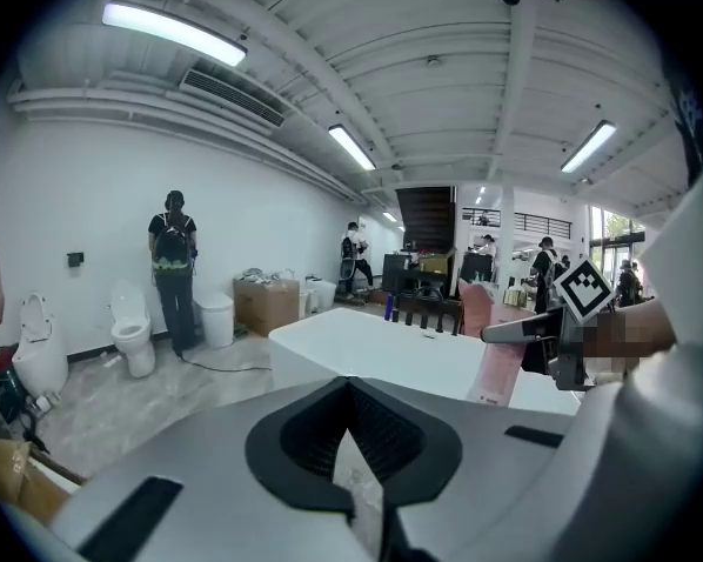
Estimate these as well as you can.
Quick one: depth of the spot at pixel (220,282)?
[A] 9.30 m
[B] 1.00 m
[C] 4.43 m
[D] 2.11 m
[D] 2.11 m
Estimate how far from the lens the spot at pixel (283,225) is.
[A] 0.39 m
[B] 1.52 m
[C] 3.00 m
[D] 0.77 m
[C] 3.00 m
Work out how far the spot at pixel (276,203) is from the camera's viewpoint.
[A] 1.70 m
[B] 2.80 m
[C] 1.03 m
[B] 2.80 m
how far away is the spot at pixel (258,180) from the camera in this shot
[A] 0.75 m
[B] 1.63 m
[C] 1.11 m
[D] 2.41 m
[D] 2.41 m
The spot at pixel (276,203) to the spot at pixel (191,188), how far?
[A] 2.87 m
[B] 1.40 m
[B] 1.40 m
Checking: how far is the spot at pixel (315,374) from my camera right now?
[A] 0.15 m
[B] 0.07 m
[C] 0.31 m
[D] 0.67 m
[D] 0.67 m
what is distance of the spot at pixel (239,187) to the camera
[A] 0.99 m
[B] 2.16 m
[B] 2.16 m
How far from the camera would you say the spot at pixel (191,188) is?
[A] 0.67 m
[B] 1.59 m
[C] 0.44 m
[D] 1.03 m
[B] 1.59 m
